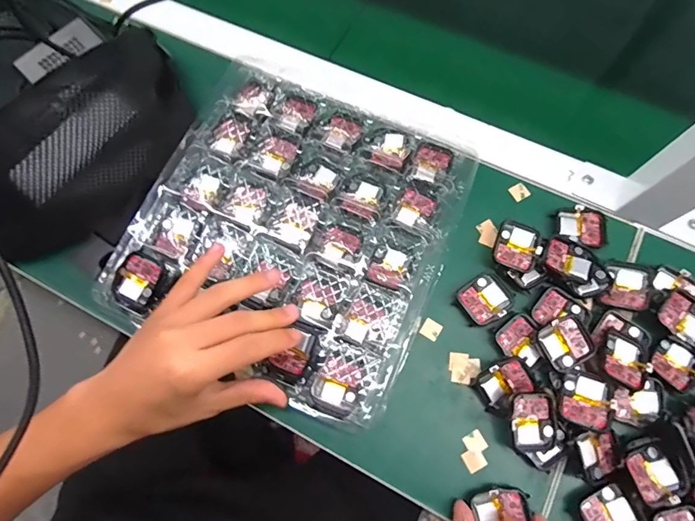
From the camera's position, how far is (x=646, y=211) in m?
0.35

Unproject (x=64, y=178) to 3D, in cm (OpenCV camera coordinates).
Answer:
(-24.6, -7.2, 35.1)

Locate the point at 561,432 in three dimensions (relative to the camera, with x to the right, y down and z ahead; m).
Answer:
(0.166, 0.133, 0.315)

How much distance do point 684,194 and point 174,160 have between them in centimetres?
43.1

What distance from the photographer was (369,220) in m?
0.37

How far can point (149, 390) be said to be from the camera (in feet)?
0.88

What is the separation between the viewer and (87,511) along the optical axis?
18.05 inches

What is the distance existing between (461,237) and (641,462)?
21.7cm

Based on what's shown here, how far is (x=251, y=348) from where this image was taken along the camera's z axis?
284mm

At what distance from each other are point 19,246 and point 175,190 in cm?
14.3

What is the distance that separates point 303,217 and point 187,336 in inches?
5.83

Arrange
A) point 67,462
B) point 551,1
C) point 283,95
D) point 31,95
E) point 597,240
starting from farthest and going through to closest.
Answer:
1. point 551,1
2. point 283,95
3. point 597,240
4. point 31,95
5. point 67,462

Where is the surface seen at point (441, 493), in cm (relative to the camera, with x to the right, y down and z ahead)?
(7.3, 18.1, 31.5)

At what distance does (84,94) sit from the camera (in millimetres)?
341

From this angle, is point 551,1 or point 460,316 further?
point 551,1

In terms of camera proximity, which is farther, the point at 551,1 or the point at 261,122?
the point at 551,1

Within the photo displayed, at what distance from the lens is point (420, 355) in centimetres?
34.8

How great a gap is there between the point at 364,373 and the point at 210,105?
0.30 m

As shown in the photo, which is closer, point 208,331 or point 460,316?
point 208,331

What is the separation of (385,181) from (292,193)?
0.09m

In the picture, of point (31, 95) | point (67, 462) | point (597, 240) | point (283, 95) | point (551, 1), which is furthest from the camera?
point (551, 1)

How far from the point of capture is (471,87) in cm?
65.4

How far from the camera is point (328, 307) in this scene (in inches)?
13.62
